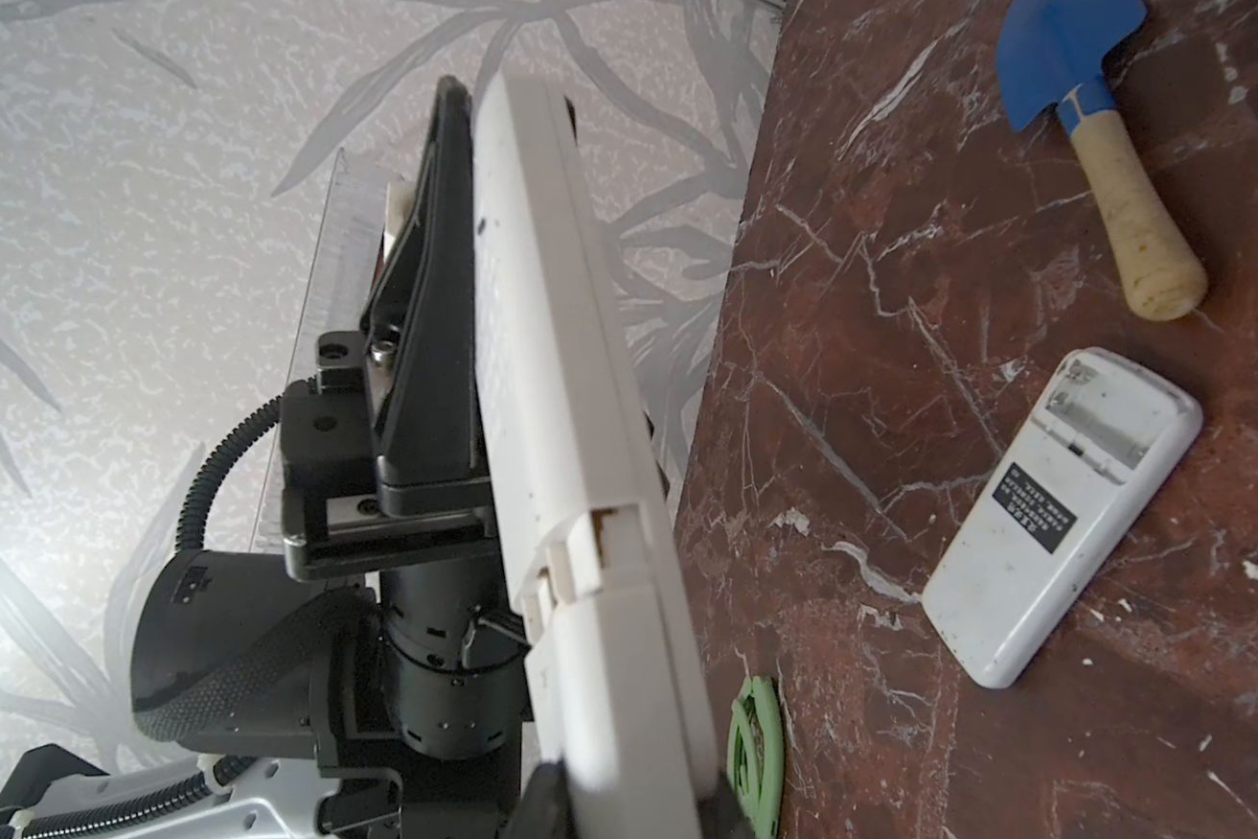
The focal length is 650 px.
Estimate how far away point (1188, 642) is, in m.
0.219
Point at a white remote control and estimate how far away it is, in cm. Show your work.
Pixel: (1108, 431)
Edge pixels: (957, 657), (1147, 371)
Size in pixels = sqrt((1147 - 957)^2 + (657 - 371)^2) = 343 px
True size: about 13.2 cm
Depth = focal length * true size / size in pixels = 650 * 13.2 / 343 = 25.0 cm
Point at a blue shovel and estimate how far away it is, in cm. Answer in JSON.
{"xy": [1076, 12], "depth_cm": 30.0}
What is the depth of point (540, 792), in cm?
8.4
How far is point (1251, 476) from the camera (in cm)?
21.1
